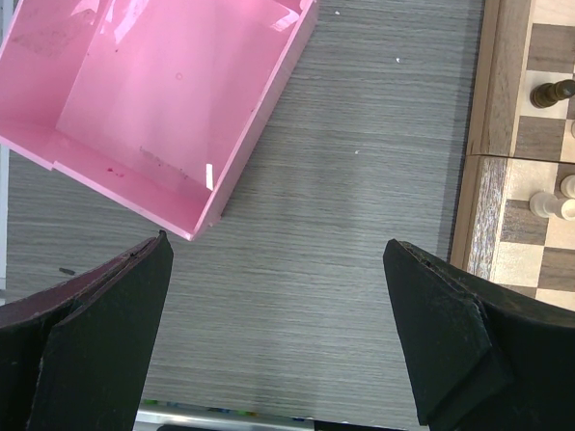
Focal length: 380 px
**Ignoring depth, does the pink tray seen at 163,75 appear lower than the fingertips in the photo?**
no

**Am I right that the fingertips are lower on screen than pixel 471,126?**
yes

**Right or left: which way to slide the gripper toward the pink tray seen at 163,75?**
left

